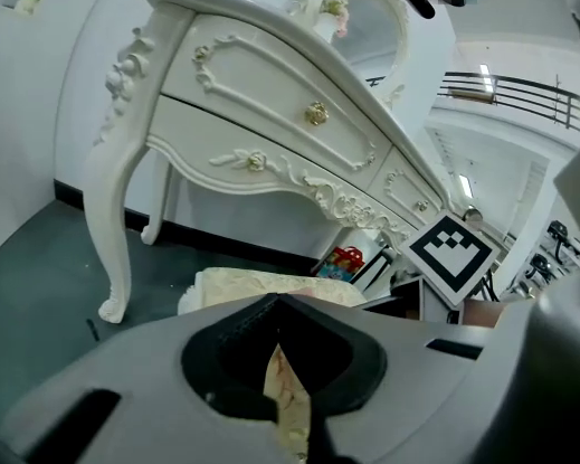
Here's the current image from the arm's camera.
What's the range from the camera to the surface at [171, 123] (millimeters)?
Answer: 158 millimeters
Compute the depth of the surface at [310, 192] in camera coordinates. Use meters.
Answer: 0.290 meters
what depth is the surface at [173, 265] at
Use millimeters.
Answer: 625 millimeters
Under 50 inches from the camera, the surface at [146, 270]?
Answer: Yes
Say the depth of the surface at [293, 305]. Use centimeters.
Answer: 9.4 centimeters
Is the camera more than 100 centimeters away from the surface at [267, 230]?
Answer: No
